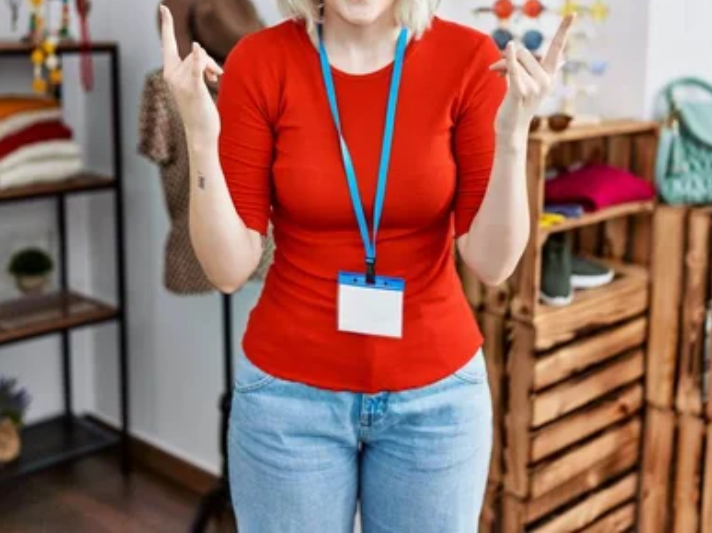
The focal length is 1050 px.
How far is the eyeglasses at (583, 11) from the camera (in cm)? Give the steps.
Edge pixels: (558, 11), (609, 11)
True size ≈ 11.8 cm
Size in the image = 609 - 558 = 51 px
Distance from the camera = focal length × true size / size in the image = 1050 × 11.8 / 51 = 242.9 cm
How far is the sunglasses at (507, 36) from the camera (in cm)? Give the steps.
Edge pixels: (491, 34), (544, 38)
True size ≈ 11.8 cm
Size in the image = √((544 - 491)² + (38 - 34)²) = 53 px
Distance from the camera = focal length × true size / size in the image = 1050 × 11.8 / 53 = 233.8 cm
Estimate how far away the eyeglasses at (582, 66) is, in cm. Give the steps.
Edge pixels: (562, 66), (606, 68)
True size ≈ 10.2 cm
Size in the image = √((606 - 562)² + (68 - 66)²) = 44 px
Distance from the camera = focal length × true size / size in the image = 1050 × 10.2 / 44 = 243.4 cm
